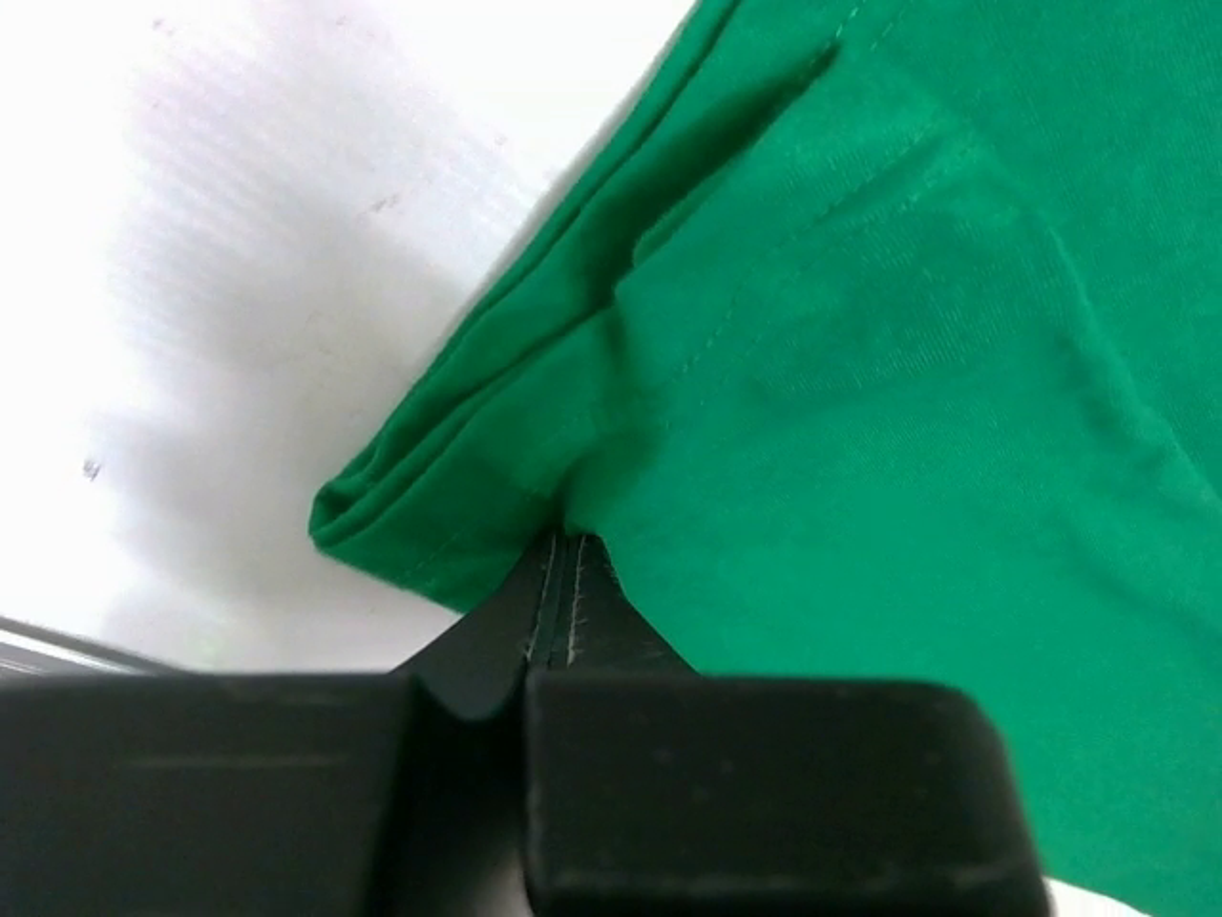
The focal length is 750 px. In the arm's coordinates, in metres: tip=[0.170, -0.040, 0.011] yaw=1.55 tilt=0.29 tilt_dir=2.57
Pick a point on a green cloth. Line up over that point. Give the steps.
Green cloth: at (854, 342)
Where the gripper would land: (568, 542)
Gap right in the picture ≈ 0.049 m
Gap up in the picture ≈ 0.044 m
Picture right, in the arm's axes = (cos(yaw), sin(yaw)) = (cos(1.55), sin(1.55)) = (0.021, 1.000)
Picture up, in the arm's axes = (-sin(yaw), cos(yaw)) = (-1.000, 0.021)
Move = gap right * picture right + gap up * picture up = 0.049 * (0.021, 1.000) + 0.044 * (-1.000, 0.021) = (-0.043, 0.050) m
Target = tip + move = (0.170, -0.040) + (-0.043, 0.050) = (0.127, 0.010) m
Distance to move = sqrt((-0.043)^2 + 0.050^2) = 0.066 m
Lined up before moving (within 0.02 m)? 0.066 >= 0.02, so no
